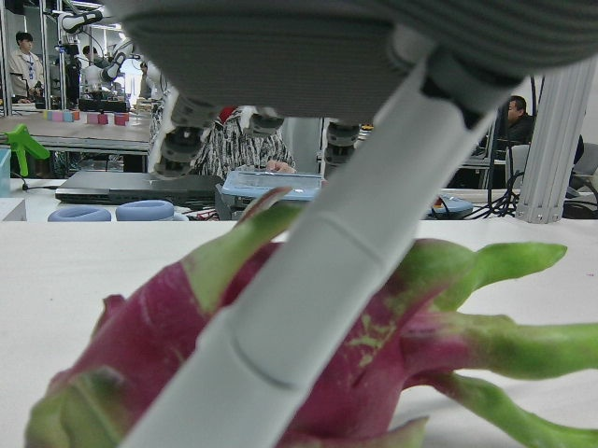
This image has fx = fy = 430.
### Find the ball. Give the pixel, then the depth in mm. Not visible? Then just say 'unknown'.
unknown

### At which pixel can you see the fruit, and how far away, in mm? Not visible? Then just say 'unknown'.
(374, 356), 140 mm

